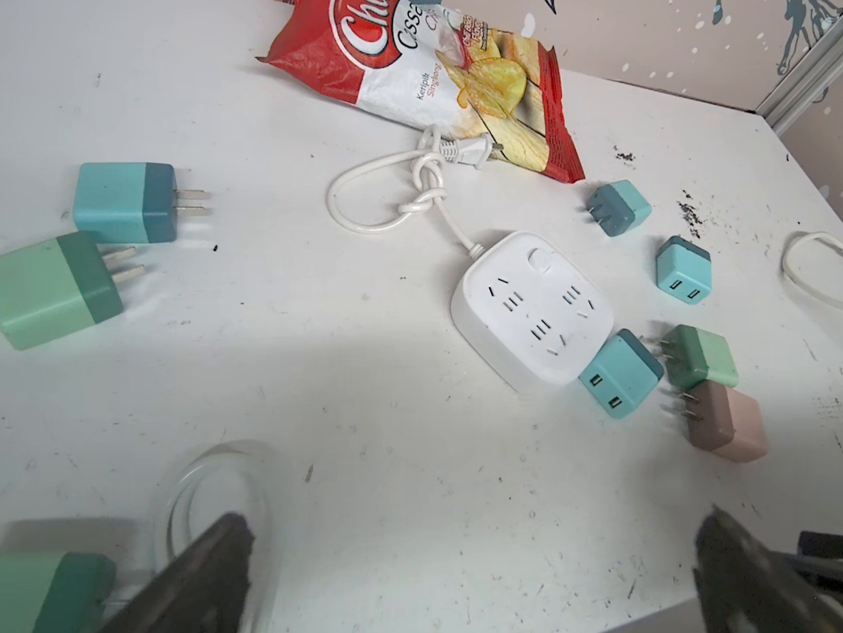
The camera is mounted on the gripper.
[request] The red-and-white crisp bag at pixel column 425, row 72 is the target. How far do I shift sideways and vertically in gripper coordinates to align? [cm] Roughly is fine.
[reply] 3 centimeters left, 4 centimeters up
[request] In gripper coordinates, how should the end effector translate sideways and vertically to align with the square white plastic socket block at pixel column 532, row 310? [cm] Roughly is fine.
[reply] 5 centimeters right, 8 centimeters down
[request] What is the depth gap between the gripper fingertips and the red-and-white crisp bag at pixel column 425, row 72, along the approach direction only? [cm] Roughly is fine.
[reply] about 36 centimeters
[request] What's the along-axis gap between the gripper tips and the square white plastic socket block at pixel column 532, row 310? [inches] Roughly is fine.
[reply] about 8 inches
